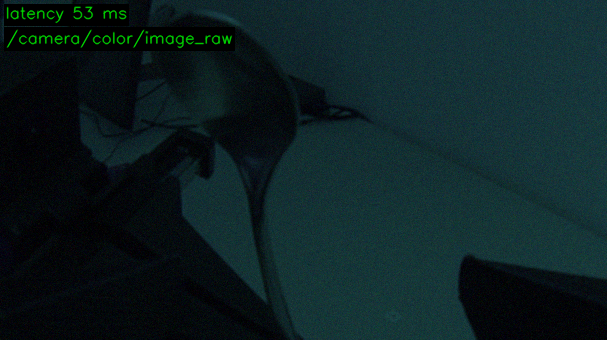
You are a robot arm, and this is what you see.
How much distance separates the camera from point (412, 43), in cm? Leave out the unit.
88.3
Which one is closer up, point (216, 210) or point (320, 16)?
point (216, 210)
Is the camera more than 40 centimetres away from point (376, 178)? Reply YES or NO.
YES
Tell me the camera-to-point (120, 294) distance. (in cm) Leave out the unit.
7.4
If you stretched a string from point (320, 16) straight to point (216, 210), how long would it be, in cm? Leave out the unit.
66.2
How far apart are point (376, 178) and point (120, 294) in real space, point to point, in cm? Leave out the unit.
75.4
